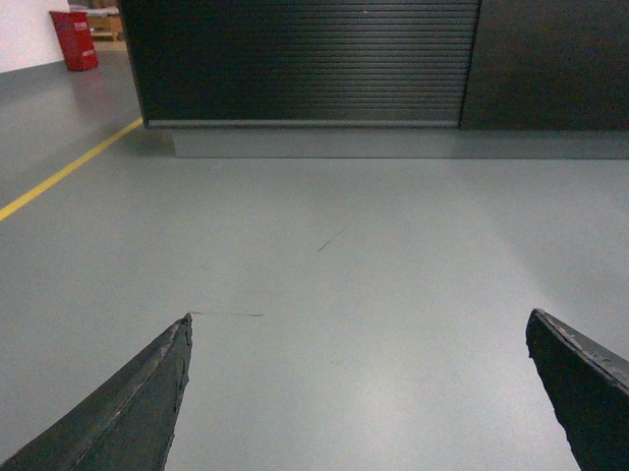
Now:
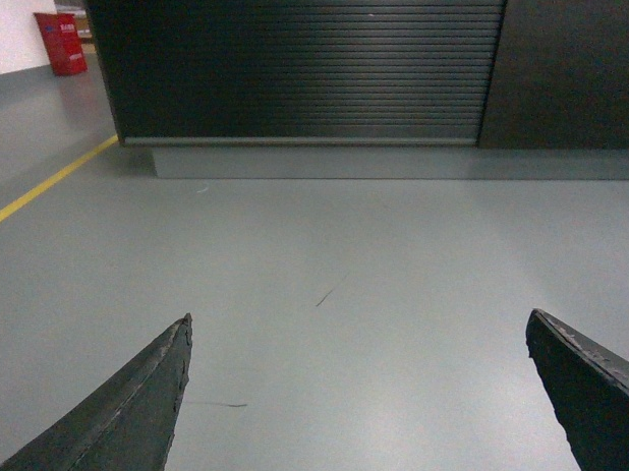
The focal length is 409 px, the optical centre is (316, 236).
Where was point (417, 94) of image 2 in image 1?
[407, 81]
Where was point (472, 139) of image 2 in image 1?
[455, 122]
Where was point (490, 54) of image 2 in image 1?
[468, 46]
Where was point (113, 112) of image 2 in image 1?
[140, 97]
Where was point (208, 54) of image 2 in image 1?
[224, 46]
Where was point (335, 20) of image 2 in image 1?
[335, 16]
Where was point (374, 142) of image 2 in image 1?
[369, 124]
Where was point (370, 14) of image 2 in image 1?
[365, 11]
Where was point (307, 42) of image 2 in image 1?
[311, 35]
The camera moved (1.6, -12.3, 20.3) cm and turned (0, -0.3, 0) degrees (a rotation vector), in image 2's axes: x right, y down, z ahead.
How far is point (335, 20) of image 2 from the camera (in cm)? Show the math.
In image 1: (335, 16)
Lens distortion: small
With the camera's turn undone = (335, 16) rotated by (0, 0.3, 0) degrees = (337, 16)
Shift in y = 16 - 20 = -4 px, too small to triangulate
Depth ~ 128.9 cm
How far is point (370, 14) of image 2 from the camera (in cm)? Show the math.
In image 1: (365, 11)
Lens distortion: small
With the camera's turn undone = (365, 11) rotated by (0, 0.3, 0) degrees = (367, 11)
Shift in x = 367 - 370 = -3 px, too small to triangulate
Depth ~ 127.8 cm
